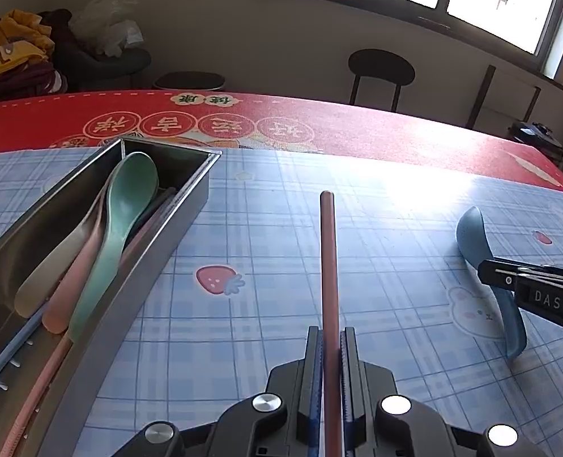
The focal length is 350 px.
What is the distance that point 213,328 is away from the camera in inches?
7.24

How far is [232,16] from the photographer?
3.343 feet

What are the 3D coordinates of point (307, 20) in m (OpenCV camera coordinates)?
(0.066, -0.723, 1.058)

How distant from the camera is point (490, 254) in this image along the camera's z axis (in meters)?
0.23

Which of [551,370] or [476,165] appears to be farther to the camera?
[476,165]

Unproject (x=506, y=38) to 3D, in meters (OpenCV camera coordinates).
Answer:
(1.055, -0.961, 1.259)

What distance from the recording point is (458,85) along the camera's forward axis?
1.26 metres

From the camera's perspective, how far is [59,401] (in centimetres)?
9.9

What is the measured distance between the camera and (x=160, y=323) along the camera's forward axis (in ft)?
0.59

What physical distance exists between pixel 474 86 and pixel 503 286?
56.39 inches

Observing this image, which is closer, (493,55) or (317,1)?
(317,1)

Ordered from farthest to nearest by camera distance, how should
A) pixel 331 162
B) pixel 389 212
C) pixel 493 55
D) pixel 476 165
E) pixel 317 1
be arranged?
pixel 493 55 → pixel 317 1 → pixel 476 165 → pixel 331 162 → pixel 389 212

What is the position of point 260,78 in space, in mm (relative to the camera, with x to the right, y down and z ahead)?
(-87, -533, 1166)

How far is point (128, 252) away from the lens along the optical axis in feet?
0.69

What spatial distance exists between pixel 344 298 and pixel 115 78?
95.6cm

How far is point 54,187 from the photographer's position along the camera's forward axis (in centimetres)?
19.7

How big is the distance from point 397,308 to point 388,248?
0.06m

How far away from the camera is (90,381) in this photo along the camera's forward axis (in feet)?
0.42

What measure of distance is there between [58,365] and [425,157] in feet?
1.47

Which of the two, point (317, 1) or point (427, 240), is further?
point (317, 1)

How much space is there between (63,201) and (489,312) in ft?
1.02

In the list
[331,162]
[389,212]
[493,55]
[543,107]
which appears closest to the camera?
[389,212]

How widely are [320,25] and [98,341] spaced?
122.3 cm
